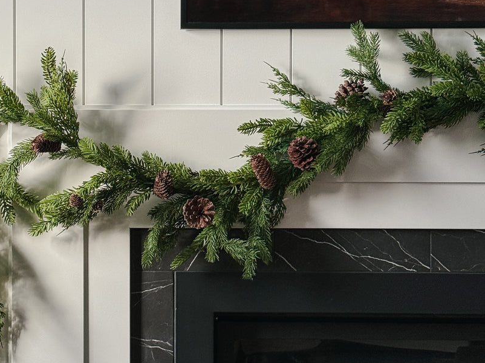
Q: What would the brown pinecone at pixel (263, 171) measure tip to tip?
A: 0.08 m.
